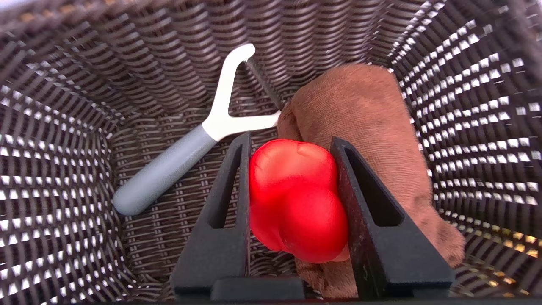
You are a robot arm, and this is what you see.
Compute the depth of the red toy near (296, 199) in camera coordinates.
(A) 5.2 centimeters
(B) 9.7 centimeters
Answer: (B) 9.7 centimeters
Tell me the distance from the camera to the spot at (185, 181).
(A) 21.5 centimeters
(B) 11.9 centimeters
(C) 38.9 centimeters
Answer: (A) 21.5 centimeters
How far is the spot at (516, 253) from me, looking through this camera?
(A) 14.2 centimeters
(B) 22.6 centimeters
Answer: (A) 14.2 centimeters
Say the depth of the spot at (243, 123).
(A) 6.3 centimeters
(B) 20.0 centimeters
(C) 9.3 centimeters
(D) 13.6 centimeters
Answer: (B) 20.0 centimeters
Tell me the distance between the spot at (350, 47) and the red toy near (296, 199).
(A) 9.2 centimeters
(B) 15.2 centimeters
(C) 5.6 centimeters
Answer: (B) 15.2 centimeters
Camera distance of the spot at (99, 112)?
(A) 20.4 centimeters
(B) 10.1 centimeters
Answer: (A) 20.4 centimeters
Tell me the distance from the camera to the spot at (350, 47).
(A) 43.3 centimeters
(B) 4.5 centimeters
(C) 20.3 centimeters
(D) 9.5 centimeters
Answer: (C) 20.3 centimeters
